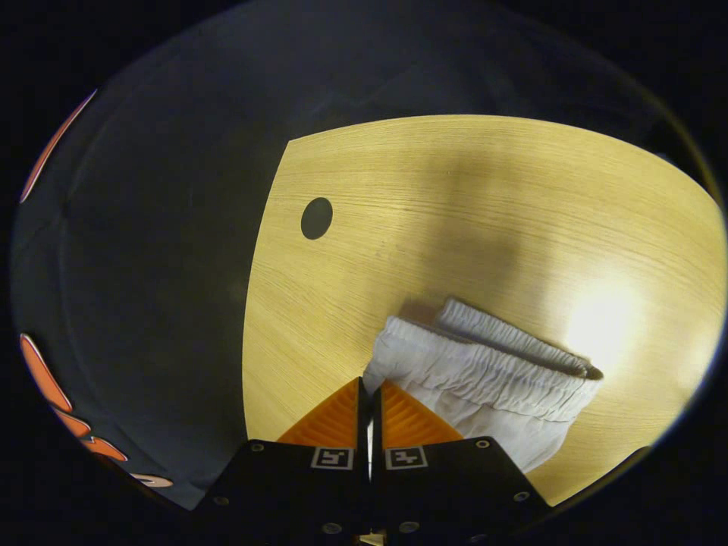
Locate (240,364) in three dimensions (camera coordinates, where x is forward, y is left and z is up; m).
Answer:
(0.367, 0.224, -0.185)

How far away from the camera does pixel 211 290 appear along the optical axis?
1.003ft

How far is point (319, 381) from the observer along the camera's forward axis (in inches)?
10.13

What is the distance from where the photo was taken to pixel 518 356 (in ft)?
0.46

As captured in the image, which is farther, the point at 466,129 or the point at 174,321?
the point at 174,321

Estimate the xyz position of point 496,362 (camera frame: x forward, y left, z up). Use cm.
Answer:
(14.3, -9.4, -7.2)

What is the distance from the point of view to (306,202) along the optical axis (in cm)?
30.3

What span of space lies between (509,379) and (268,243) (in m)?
0.35

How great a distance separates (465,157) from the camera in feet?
0.60

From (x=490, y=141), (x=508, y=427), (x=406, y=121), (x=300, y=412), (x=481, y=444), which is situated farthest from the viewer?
(x=300, y=412)

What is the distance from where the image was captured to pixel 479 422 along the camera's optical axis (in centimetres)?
13.5

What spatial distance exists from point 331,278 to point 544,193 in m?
0.23

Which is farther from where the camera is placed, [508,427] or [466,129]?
[466,129]

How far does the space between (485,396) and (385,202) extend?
0.21 m

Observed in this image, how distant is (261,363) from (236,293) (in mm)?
132

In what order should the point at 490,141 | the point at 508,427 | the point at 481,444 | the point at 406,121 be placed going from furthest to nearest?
the point at 406,121 > the point at 490,141 > the point at 508,427 > the point at 481,444

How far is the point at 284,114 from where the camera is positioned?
0.31m

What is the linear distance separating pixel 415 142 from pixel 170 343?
423mm

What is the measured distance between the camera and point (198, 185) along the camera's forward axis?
252 mm

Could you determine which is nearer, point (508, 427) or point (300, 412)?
point (508, 427)

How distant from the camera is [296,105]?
12.03 inches

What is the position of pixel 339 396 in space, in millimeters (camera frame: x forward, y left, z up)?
(114, 13, -75)

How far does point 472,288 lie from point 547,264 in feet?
0.21
